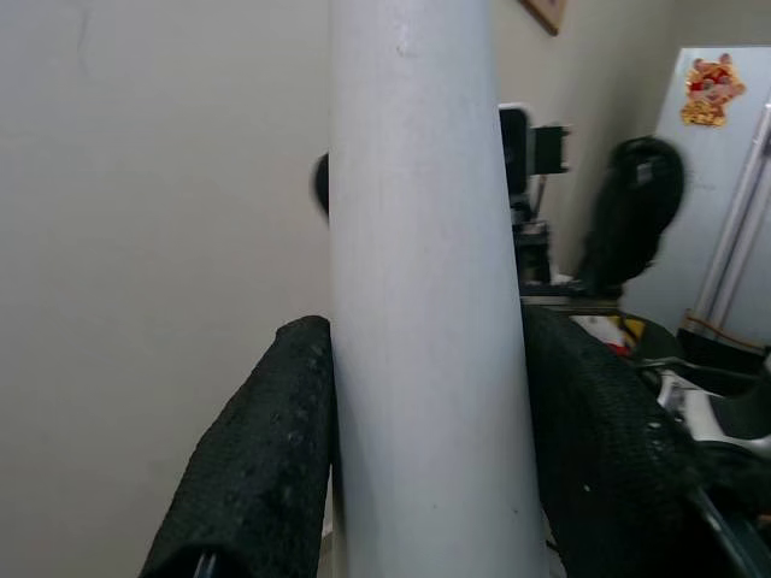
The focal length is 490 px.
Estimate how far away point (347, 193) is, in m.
0.09
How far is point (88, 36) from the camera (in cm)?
50.3
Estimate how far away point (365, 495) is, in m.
0.08
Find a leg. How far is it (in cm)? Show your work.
Pixel: (422, 302)
Edge pixels: (333, 295), (516, 283)
Size in pixels = sqrt((516 - 333)**2 + (295 - 283)**2) = 183 px
Physical size ~ 3.3 cm
Depth = focal length * physical size / size in pixels = 490 * 3.3 / 183 = 8.8 cm
